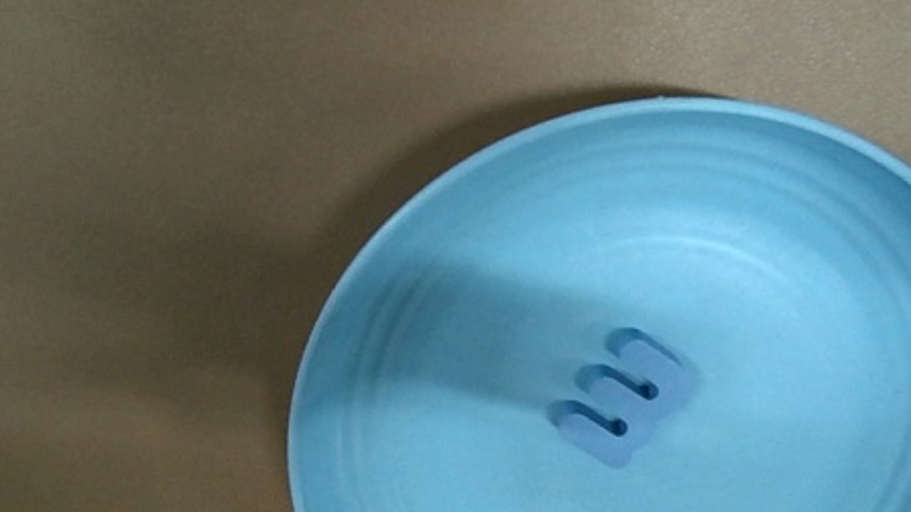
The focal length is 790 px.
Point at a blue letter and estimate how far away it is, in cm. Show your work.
Location: (621, 399)
Edge pixels: (581, 448), (664, 348)
Apparent span = √((664 − 581)² + (448 − 348)²) = 130 px
Real span ≈ 3.7 cm
Depth = focal length × real span ÷ apparent span = 790 × 3.7 ÷ 130 = 22.5 cm
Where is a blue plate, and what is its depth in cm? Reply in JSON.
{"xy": [844, 291], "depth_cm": 21.7}
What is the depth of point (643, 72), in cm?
20.2
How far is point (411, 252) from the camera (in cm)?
19.7
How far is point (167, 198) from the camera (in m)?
0.208
